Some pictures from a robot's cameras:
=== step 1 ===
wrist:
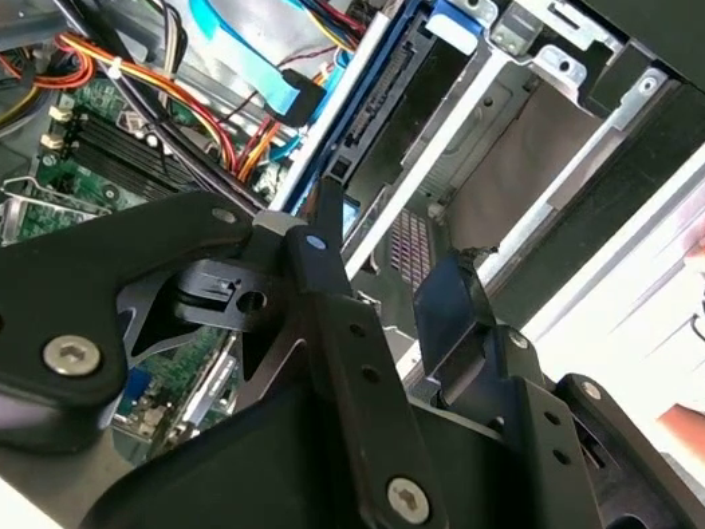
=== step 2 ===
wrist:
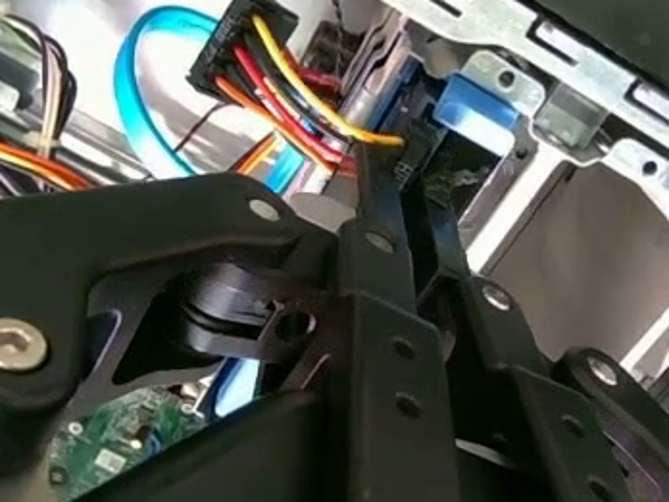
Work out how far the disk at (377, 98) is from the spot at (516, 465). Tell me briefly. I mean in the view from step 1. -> 0.136 m
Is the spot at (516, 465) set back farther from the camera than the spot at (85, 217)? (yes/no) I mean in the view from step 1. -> no
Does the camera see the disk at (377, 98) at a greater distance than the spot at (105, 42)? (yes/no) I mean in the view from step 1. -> no
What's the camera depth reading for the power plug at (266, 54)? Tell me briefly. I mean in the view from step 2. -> Depth: 0.167 m.
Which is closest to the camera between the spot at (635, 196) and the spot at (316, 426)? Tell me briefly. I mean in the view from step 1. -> The spot at (316, 426) is closest.
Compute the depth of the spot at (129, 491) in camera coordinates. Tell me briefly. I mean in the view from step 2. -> Around 0.067 m.
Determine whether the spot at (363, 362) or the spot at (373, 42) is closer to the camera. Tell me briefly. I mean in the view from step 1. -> Pretty sure it's the spot at (363, 362).
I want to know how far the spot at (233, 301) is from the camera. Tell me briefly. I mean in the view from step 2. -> I'd estimate 0.112 m.
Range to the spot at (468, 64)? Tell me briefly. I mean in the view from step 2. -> Approximately 0.151 m.
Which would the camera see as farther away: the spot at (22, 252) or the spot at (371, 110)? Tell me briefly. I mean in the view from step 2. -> The spot at (371, 110) is further.
